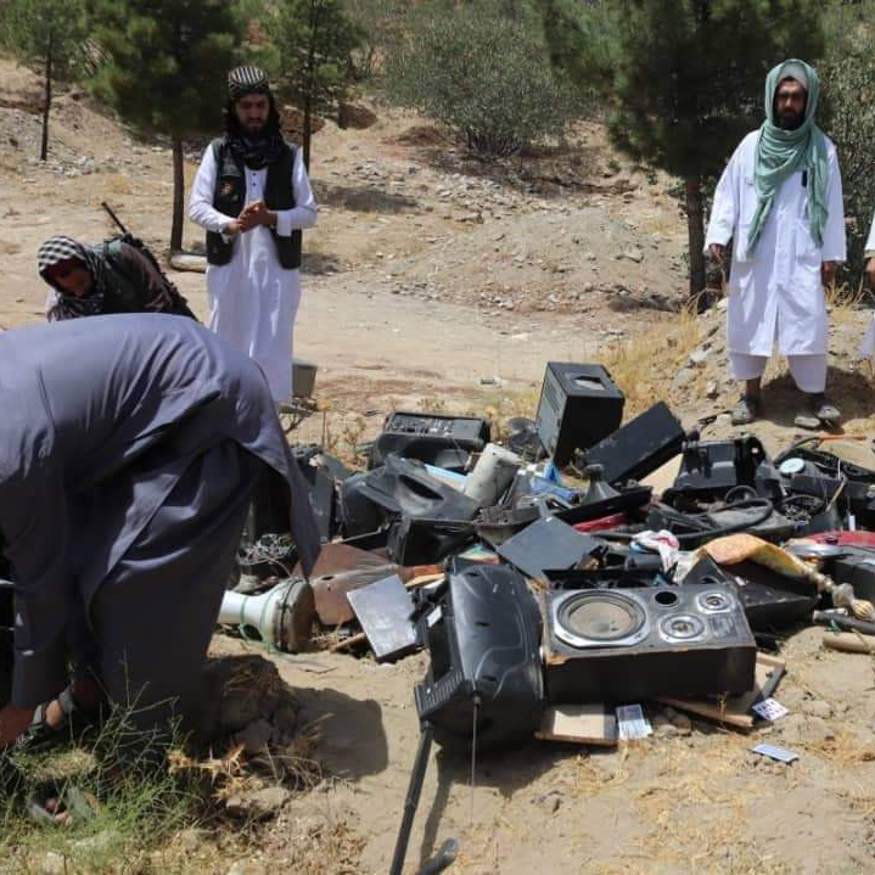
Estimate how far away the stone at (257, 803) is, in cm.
282.4
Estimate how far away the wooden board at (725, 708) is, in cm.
302.0
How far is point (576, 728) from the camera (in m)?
2.90
